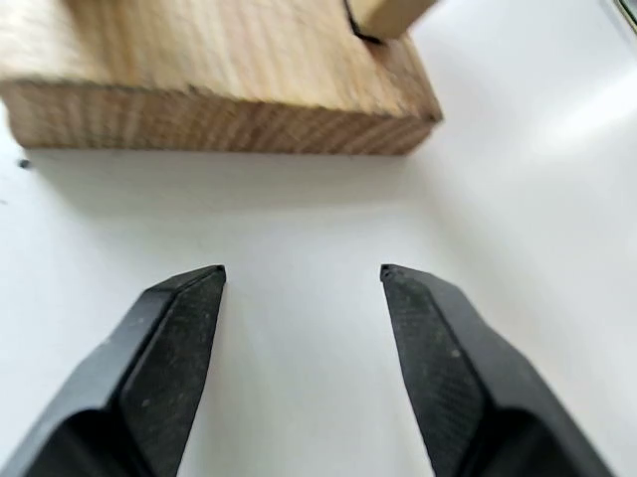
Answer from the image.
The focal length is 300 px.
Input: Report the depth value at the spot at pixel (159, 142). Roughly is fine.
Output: 10 cm, roughly.
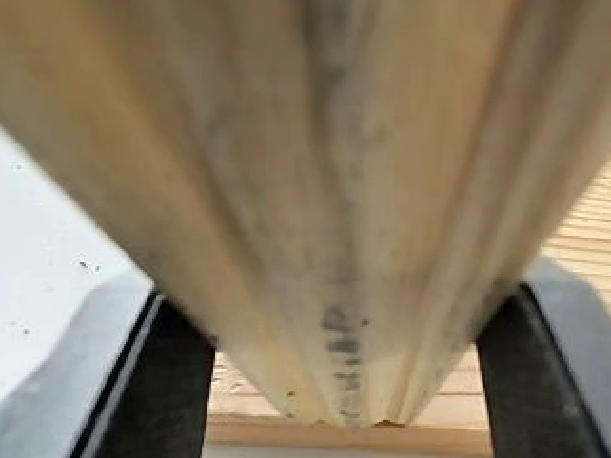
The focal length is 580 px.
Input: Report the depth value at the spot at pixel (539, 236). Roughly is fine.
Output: 6 cm, roughly.
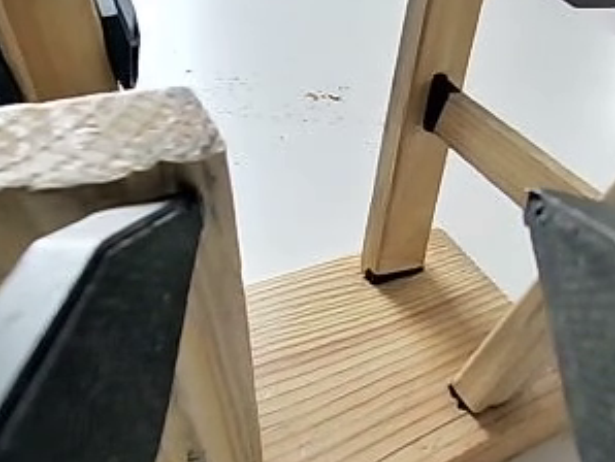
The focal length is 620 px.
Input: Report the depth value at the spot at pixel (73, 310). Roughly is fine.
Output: 7 cm, roughly.
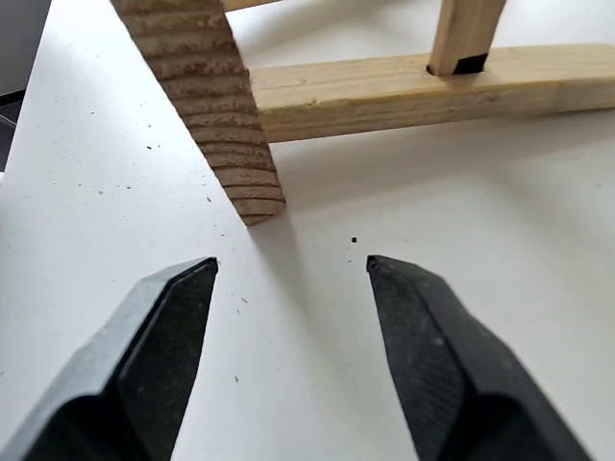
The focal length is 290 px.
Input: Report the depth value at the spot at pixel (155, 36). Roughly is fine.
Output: 8 cm, roughly.
